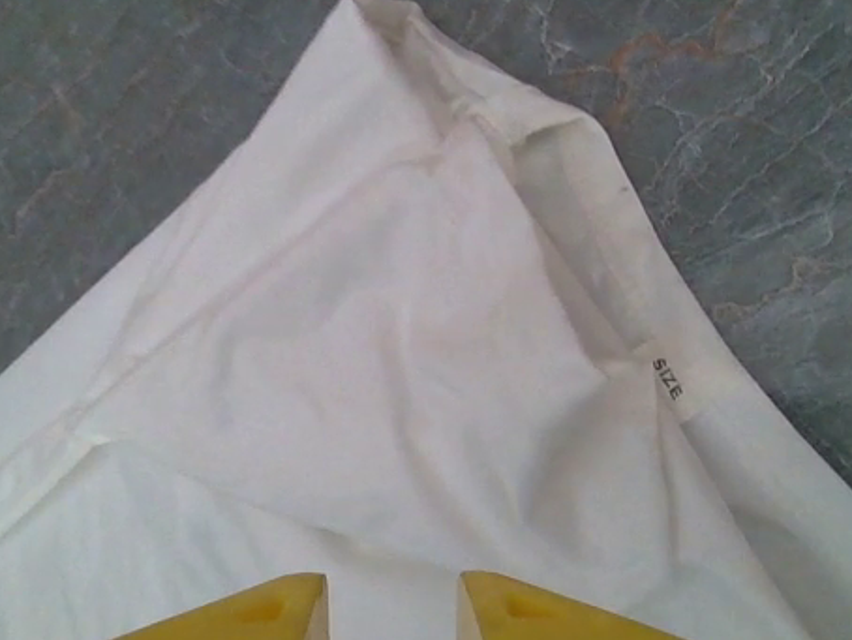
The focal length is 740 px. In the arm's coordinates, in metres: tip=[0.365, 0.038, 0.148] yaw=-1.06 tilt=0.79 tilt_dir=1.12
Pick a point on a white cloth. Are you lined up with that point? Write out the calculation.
White cloth: at (372, 368)
Spot straight below the gripper: (609, 528)
Offset right in the image ≈ -0.065 m
Offset up in the image ≈ 0.045 m
Image right, in the arm's axes = (cos(yaw), sin(yaw)) = (cos(-1.06), sin(-1.06)) = (0.489, -0.872)
Image up, in the arm's axes = (-sin(yaw), cos(yaw)) = (0.872, 0.489)
Move = offset right * image right + offset up * image up = -0.065 * (0.489, -0.872) + 0.045 * (0.872, 0.489) = (0.007, 0.079) m
New position = tip + move = (0.365, 0.038) + (0.007, 0.079) = (0.372, 0.117) m
Distance to move = sqrt(0.007^2 + 0.079^2) = 0.079 m
Lined up (within 0.02 m)? 0.079 >= 0.02, so no
